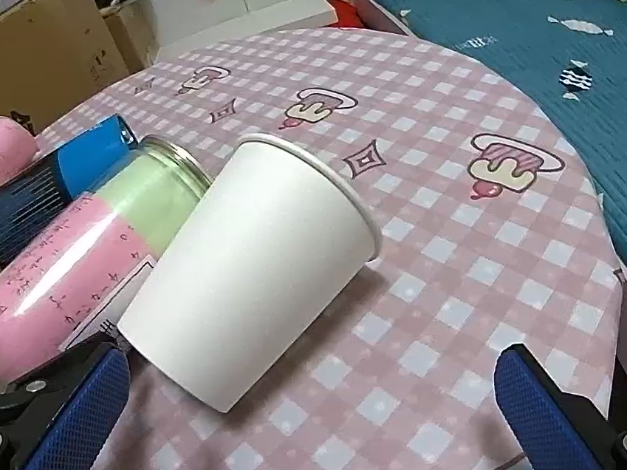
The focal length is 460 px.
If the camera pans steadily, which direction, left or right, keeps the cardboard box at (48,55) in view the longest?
left
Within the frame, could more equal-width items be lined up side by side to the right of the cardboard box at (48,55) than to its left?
yes
